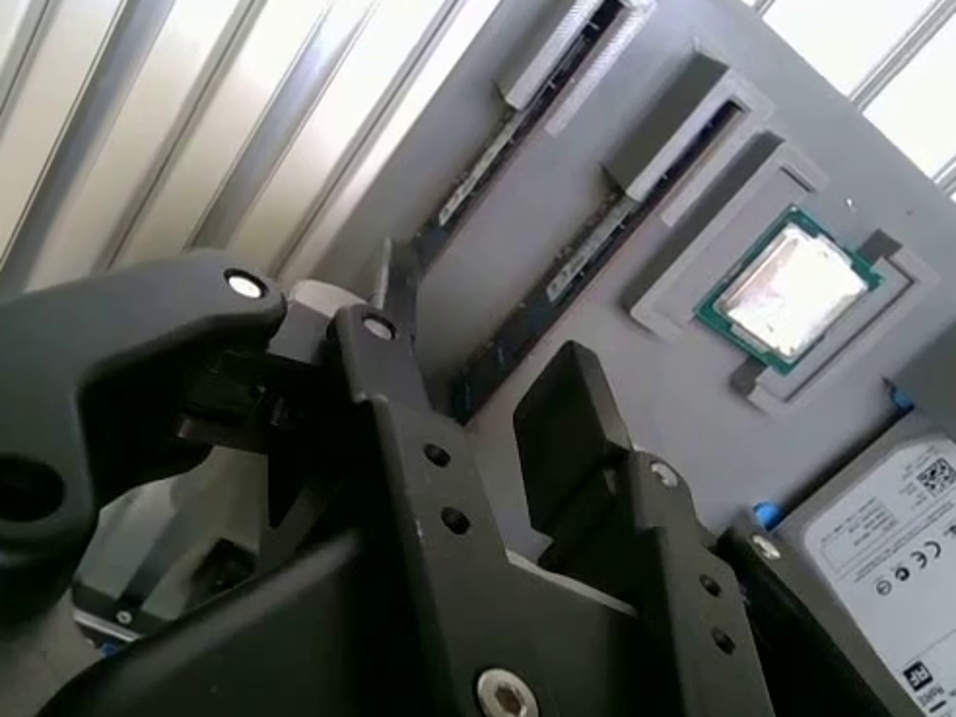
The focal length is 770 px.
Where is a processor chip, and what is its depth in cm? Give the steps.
Position in the image: (793, 286)
Opposite edges: (737, 343), (834, 245)
Size in the image = sqrt((834 - 737)^2 + (343 - 245)^2) = 138 px
True size: about 3.5 cm
Distance = focal length * true size / size in the image = 770 * 3.5 / 138 = 19.5 cm
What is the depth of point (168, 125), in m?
0.196
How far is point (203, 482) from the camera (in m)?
0.248
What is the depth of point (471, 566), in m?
0.075
